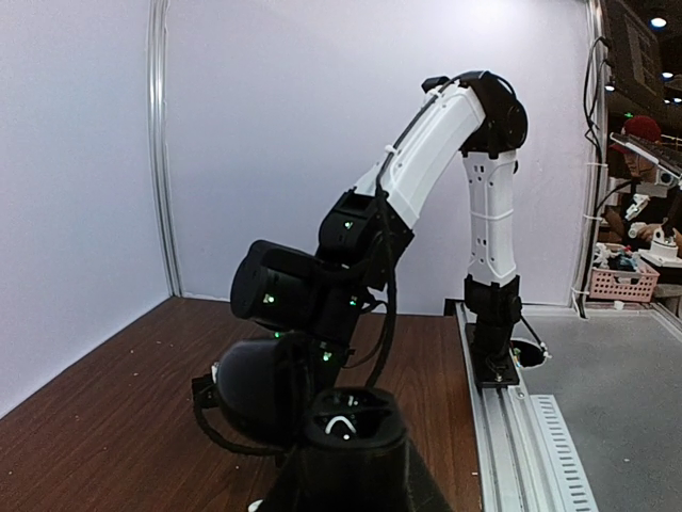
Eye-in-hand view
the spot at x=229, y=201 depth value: 0.82 meters
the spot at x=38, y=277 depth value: 0.49 meters
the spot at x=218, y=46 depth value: 0.72 meters
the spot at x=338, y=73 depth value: 0.69 meters
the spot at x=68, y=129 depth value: 0.53 meters
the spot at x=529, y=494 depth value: 0.30 meters
